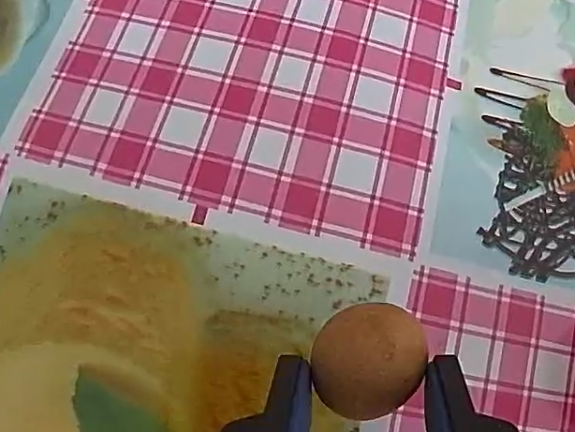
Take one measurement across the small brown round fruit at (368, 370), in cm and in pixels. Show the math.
Physical size ≈ 2.6 cm
Edge pixels: (368, 303), (368, 419)
Size in pixels = 419 - 303 = 116 px
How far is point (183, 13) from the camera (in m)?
0.173
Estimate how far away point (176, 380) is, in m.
0.141
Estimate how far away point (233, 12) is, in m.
0.177
